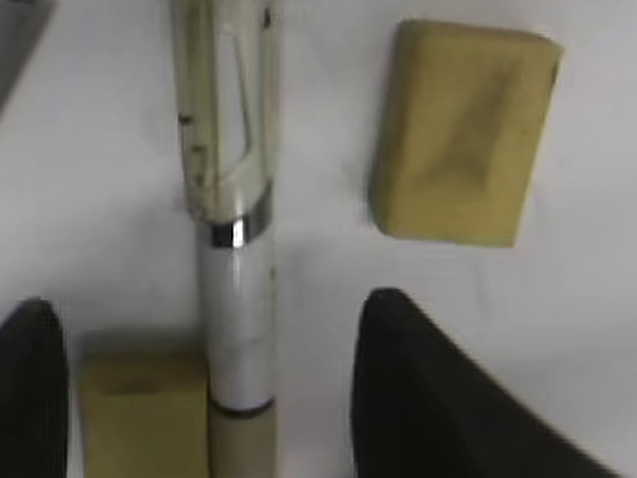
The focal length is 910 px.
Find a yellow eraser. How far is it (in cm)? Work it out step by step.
Pixel: (471, 89)
Edges: (446, 240), (482, 28)
Apparent size = √((482 − 446)² + (240 − 28)²) = 215 px
Actual size ≈ 3.2 cm
Distance = focal length × actual size ÷ apparent size = 910 × 3.2 ÷ 215 = 13.5 cm
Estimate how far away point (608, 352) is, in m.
0.160
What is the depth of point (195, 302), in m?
0.154
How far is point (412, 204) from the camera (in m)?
0.137
